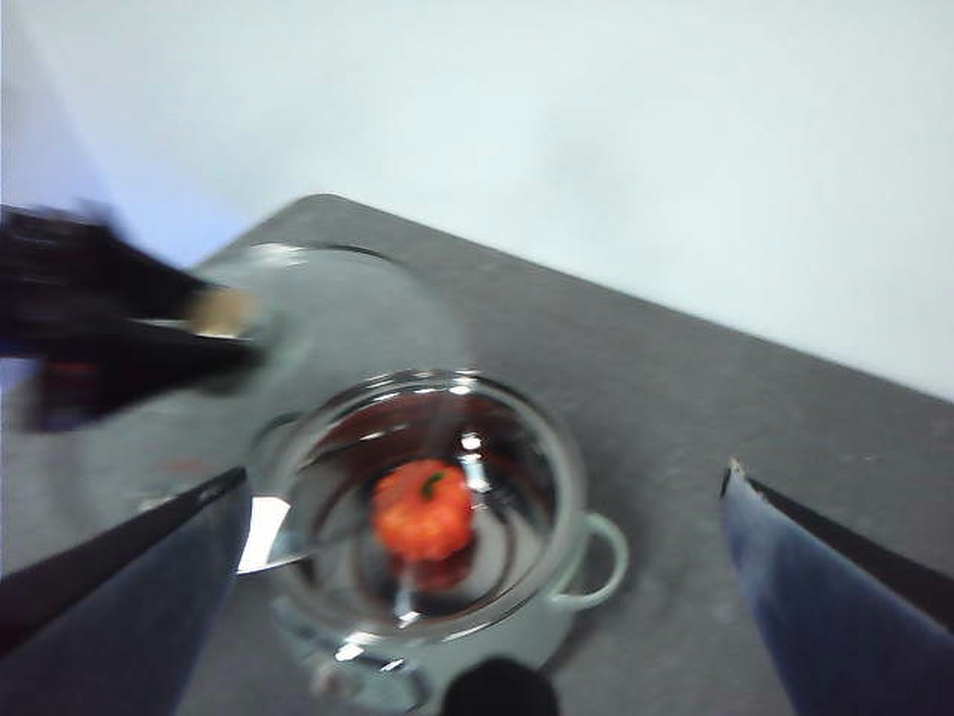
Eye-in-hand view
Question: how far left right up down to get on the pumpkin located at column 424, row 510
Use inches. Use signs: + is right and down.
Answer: (-1.9, 8.5)

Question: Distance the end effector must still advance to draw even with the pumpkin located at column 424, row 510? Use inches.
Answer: 12.2

